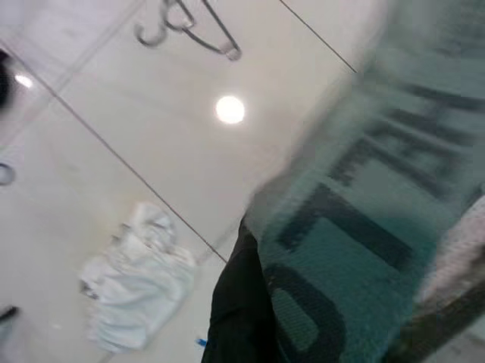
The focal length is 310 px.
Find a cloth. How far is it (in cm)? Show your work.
Pixel: (139, 283)
Edges: (88, 335), (174, 239)
Size in pixels = √((174 − 88)² + (335 − 239)²) = 129 px
Actual size ≈ 29.7 cm
Depth = focal length × actual size / size in pixels = 310 × 29.7 / 129 = 71.4 cm
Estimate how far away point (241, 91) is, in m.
0.73
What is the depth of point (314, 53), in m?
0.73
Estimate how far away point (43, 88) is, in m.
0.74
